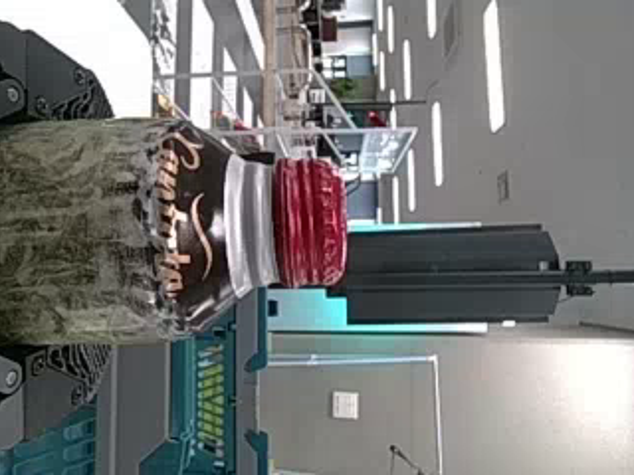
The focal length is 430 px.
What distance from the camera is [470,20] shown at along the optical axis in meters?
5.229

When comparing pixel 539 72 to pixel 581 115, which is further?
pixel 539 72

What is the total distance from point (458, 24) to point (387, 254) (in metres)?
5.095

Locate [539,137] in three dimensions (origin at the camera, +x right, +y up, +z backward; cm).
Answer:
(175.8, 79.7, -357.4)

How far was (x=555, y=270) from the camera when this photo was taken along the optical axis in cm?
148.5

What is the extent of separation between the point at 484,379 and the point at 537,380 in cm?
24.6

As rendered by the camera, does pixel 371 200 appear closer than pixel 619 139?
No

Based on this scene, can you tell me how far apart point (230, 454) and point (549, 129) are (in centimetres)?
362.0

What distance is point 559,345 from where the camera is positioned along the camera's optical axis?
2192mm

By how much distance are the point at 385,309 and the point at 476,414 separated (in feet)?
3.315

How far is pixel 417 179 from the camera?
6753 mm

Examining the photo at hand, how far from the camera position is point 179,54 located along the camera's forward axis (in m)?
3.230

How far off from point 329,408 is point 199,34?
3.317m

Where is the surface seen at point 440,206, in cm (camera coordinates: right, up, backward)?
(160.7, 40.5, -582.8)

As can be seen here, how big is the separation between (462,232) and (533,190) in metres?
2.328

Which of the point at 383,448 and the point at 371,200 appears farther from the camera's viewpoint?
the point at 371,200

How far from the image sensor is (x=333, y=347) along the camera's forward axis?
2253 mm

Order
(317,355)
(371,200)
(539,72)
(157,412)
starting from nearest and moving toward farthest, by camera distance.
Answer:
(157,412), (317,355), (539,72), (371,200)

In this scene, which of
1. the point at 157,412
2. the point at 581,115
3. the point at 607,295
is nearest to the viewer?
the point at 157,412

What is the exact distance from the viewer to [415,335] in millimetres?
2241

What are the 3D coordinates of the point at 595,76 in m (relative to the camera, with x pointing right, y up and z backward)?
(1.798, 1.052, -2.950)

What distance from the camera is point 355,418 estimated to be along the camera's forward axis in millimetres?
2209

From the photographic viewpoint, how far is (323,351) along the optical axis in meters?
2.258
